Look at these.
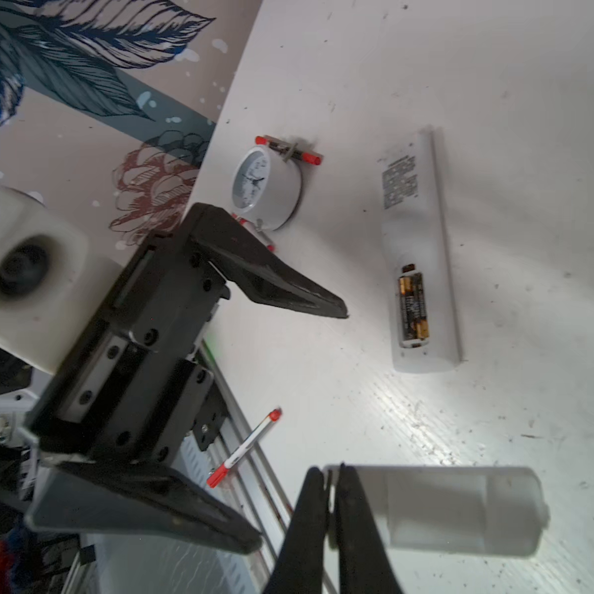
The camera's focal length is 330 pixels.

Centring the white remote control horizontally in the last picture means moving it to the left.
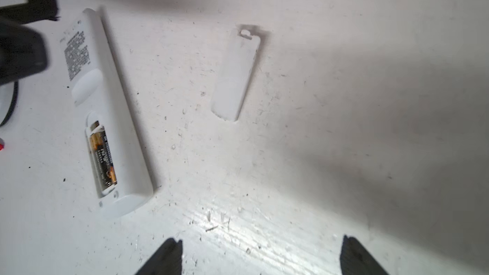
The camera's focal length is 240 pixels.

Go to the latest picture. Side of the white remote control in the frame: left.
